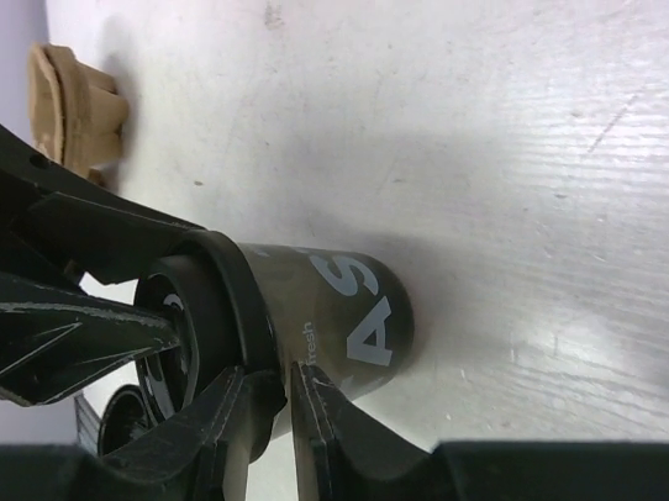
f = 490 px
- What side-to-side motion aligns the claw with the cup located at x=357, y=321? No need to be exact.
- Right by 3 cm.
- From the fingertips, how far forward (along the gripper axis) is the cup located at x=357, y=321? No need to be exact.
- Approximately 3 cm.
